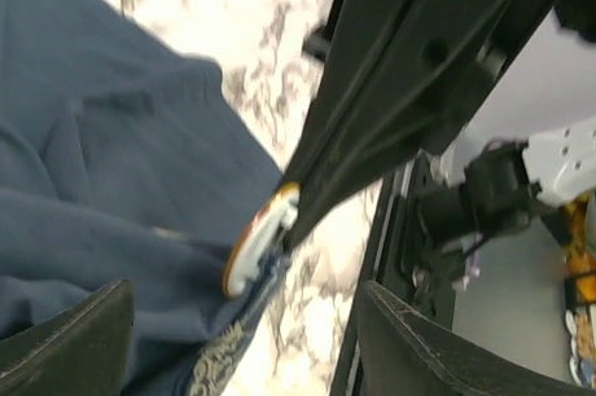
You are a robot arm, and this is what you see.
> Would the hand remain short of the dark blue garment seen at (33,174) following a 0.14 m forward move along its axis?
No
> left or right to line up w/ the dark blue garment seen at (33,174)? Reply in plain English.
The answer is left.
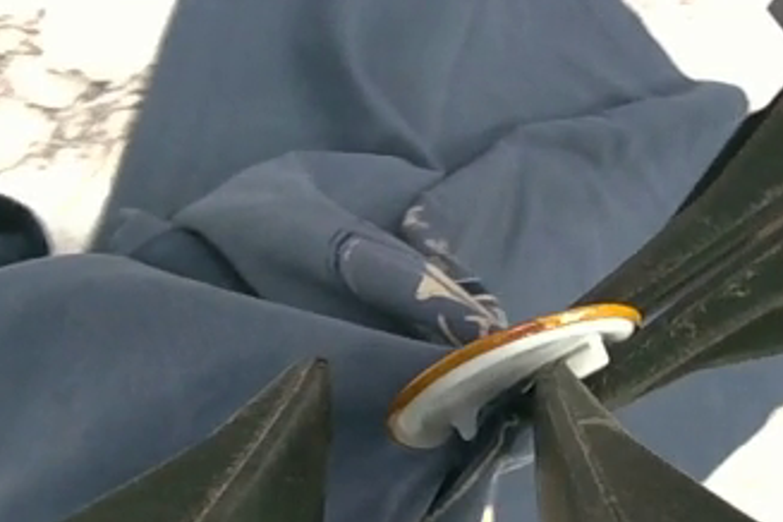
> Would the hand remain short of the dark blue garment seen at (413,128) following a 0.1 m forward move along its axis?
Yes
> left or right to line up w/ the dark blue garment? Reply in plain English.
The answer is left.
